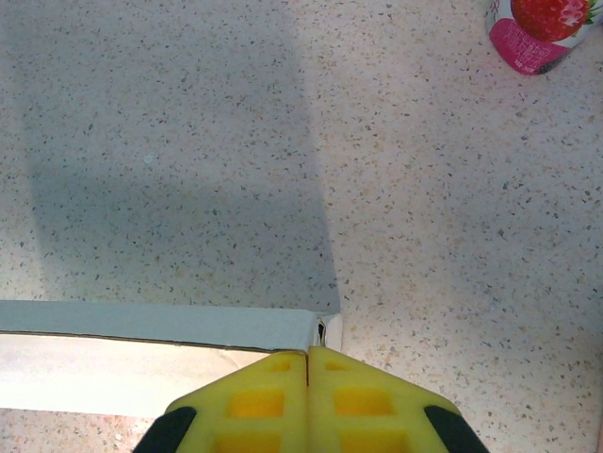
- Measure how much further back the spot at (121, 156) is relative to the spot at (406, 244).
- 50mm
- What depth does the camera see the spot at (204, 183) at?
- 269mm
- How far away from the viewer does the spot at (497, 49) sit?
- 258mm
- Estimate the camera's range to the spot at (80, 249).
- 271mm
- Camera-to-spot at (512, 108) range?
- 249mm
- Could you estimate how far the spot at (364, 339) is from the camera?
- 226mm
